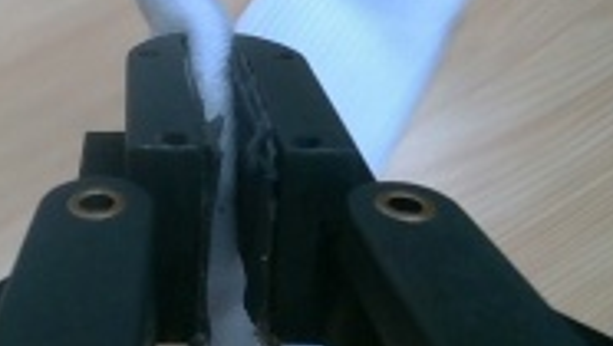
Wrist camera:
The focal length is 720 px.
quick q: the surface at (x=255, y=64) under 0.07m from the cam? (Y/N)
N.
need distance the surface at (x=400, y=90) to the surface at (x=255, y=64)
Answer in a sentence.
They're about 0.164m apart.
Can you measure the surface at (x=565, y=80) to the surface at (x=528, y=70)? Tell me briefly.
Best guess: 0.014m.
Which has the larger distance to the camera, the surface at (x=581, y=294) or the surface at (x=565, y=80)? Answer in a sentence.
The farther one is the surface at (x=565, y=80).
The surface at (x=528, y=70) nearer to the lens than the surface at (x=446, y=271)? (Y/N)
N.
I'd like the distance from the camera to the surface at (x=400, y=90). Tell me briefly.
About 0.267m.
